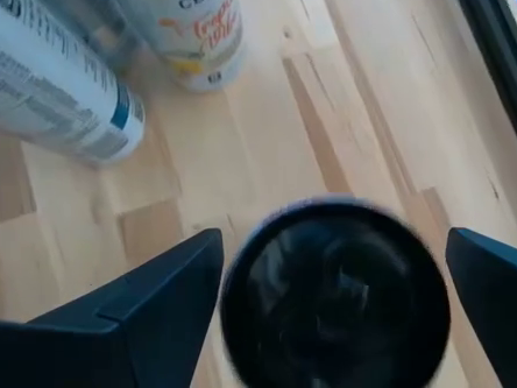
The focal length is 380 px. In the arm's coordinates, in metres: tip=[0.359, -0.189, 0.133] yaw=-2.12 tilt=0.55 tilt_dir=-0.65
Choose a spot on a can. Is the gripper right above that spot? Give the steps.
Can: at (15, 75)
Spot straight below the gripper: (341, 242)
Offset right in the image ≈ -0.110 m
Offset up in the image ≈ 0.056 m
Image right, in the arm's axes = (cos(yaw), sin(yaw)) = (cos(-2.12), sin(-2.12)) = (-0.522, -0.853)
Image up, in the arm's axes = (-sin(yaw), cos(yaw)) = (0.853, -0.522)
Move = offset right × image right + offset up × image up = -0.110 × (-0.522, -0.853) + 0.056 × (0.853, -0.522) = (0.105, 0.065) m
Target = tip + move = (0.359, -0.189) + (0.105, 0.065) = (0.464, -0.124) m
Length of the move = √(0.105² + 0.065²) = 0.123 m
Lined up (within 0.02 m)? 0.123 ≥ 0.02, so no
